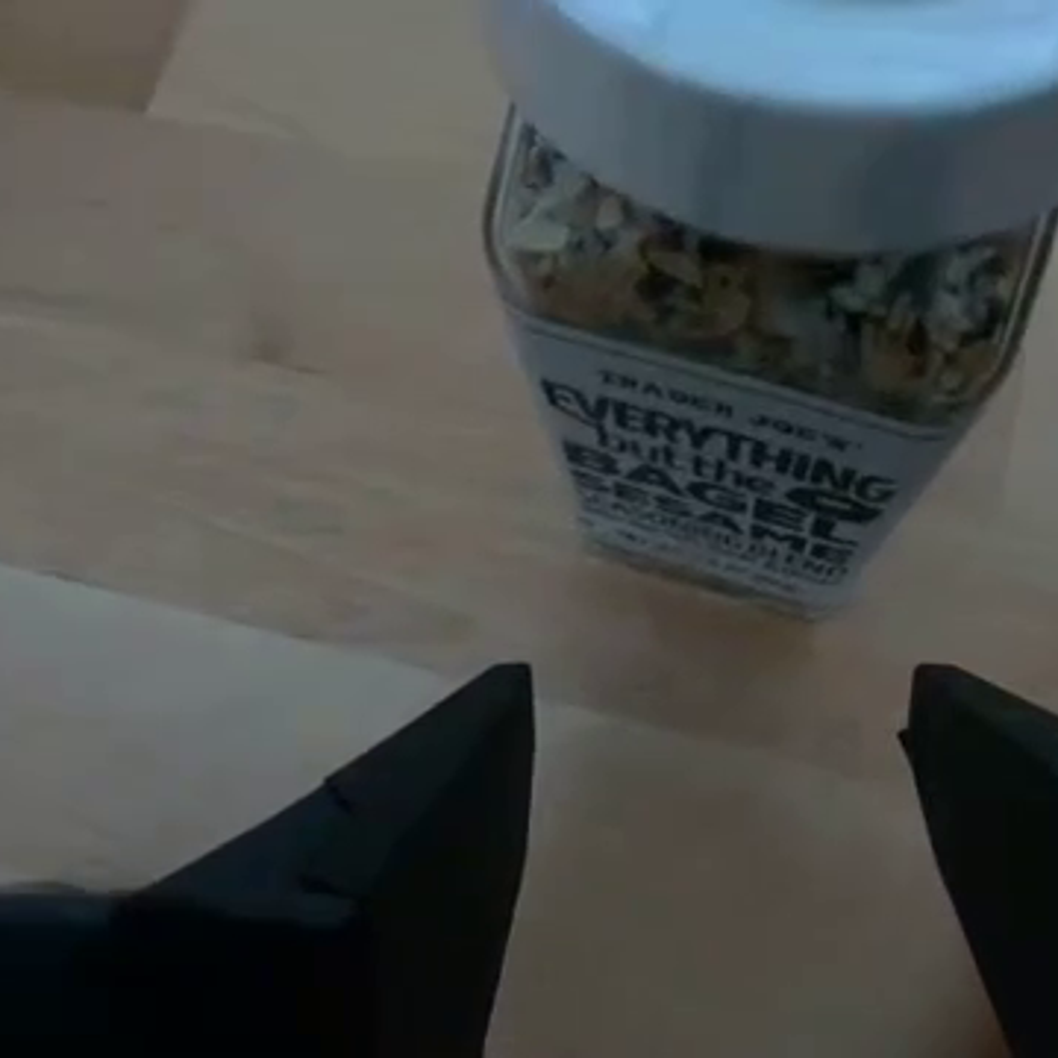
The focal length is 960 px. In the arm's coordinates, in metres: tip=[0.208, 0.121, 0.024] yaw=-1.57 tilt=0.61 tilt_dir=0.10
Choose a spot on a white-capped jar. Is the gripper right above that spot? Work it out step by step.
White-capped jar: pixel (774, 280)
Where the gripper would land: (721, 712)
Error right in the image ≈ 0.003 m
Error up in the image ≈ 0.025 m
Image right, in the arm's axes = (cos(yaw), sin(yaw)) = (cos(-1.57), sin(-1.57)) = (0.001, -1.000)
Image up, in the arm's axes = (-sin(yaw), cos(yaw)) = (1.000, 0.001)
Move = error right · image right + error up · image up = 0.003 · (0.001, -1.000) + 0.025 · (1.000, 0.001) = (0.025, -0.003) m
Target = tip + move = (0.208, 0.121) + (0.025, -0.003) = (0.233, 0.118) m
Length of the move = √(0.025² + (-0.003)²) = 0.025 m
Lined up (within 0.02 m)? 0.025 ≥ 0.02, so no
